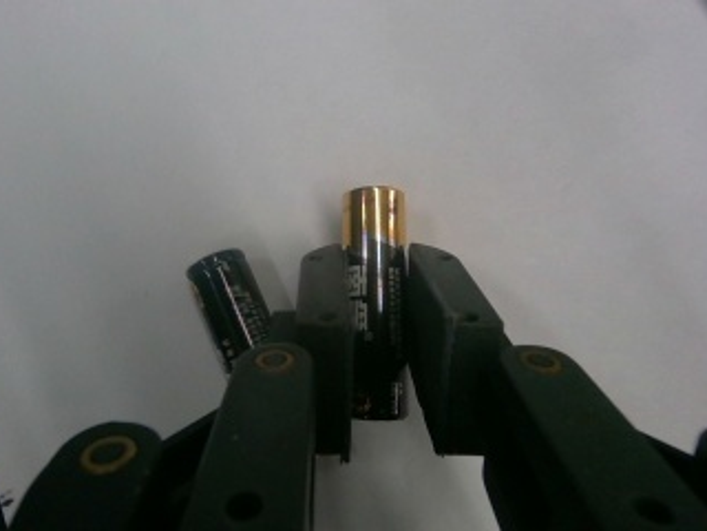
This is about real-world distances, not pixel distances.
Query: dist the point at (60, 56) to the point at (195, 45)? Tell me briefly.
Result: Approximately 3.7 cm.
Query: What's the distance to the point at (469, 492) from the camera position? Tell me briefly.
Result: About 11.1 cm from the camera.
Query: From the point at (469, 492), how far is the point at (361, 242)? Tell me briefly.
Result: roughly 6.4 cm
